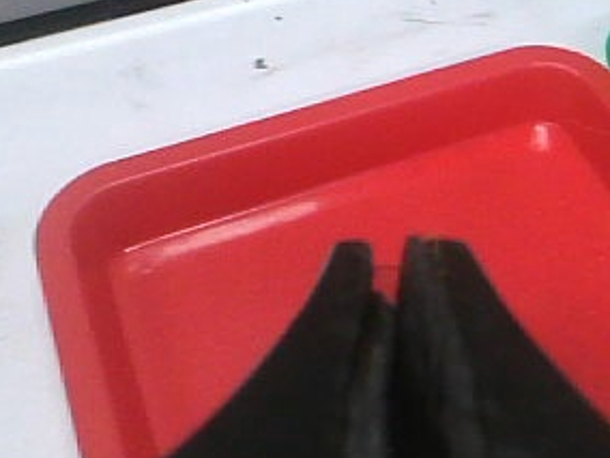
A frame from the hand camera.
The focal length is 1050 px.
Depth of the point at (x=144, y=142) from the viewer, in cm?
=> 50.1
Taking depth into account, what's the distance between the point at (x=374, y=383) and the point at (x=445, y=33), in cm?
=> 45.9
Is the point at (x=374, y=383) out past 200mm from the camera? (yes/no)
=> no
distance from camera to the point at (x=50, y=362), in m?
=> 0.431
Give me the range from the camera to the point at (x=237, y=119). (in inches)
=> 19.9
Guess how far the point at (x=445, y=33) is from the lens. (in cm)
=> 53.7
